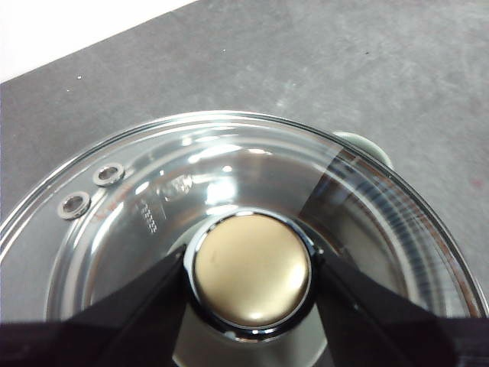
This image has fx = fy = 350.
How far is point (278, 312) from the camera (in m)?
0.102
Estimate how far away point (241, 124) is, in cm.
21.5
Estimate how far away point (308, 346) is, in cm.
13.7
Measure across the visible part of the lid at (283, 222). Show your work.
True span ≈ 21.5 cm
Opposite edges: (4, 222), (439, 222)
Span in pixels = 439 − 4 = 435 px
